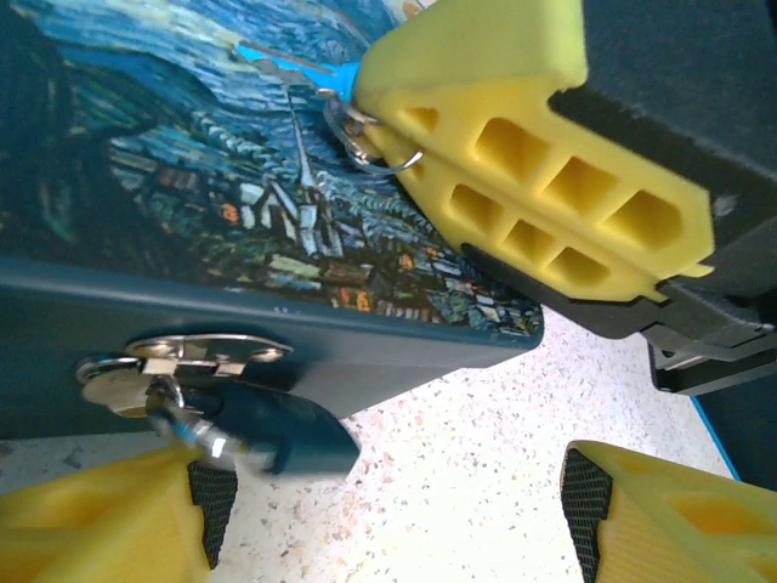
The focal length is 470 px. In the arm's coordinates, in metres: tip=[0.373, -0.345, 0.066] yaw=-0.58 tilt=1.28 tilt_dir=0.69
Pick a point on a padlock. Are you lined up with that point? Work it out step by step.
Padlock: pixel (273, 440)
Going straight down, the gripper lands at: (251, 512)
Offset right in the picture ≈ -0.029 m, ignoring height (the point only appears right of the landing spot because of the viewpoint)
Offset up in the picture ≈ -0.003 m
Picture right, in the arm's axes = (cos(yaw), sin(yaw)) = (cos(-0.58), sin(-0.58)) = (0.836, -0.548)
Picture up, in the arm's axes = (-sin(yaw), cos(yaw)) = (0.548, 0.836)
Move = offset right × picture right + offset up × picture up = -0.029 × (0.836, -0.548) + (-0.003) × (0.548, 0.836) = (-0.026, 0.013) m
Goal = tip + move = (0.373, -0.345) + (-0.026, 0.013) = (0.347, -0.332) m
Length of the move = √((-0.026)² + 0.013²) = 0.029 m
Lined up (within 0.02 m)? 0.029 ≥ 0.02, so no
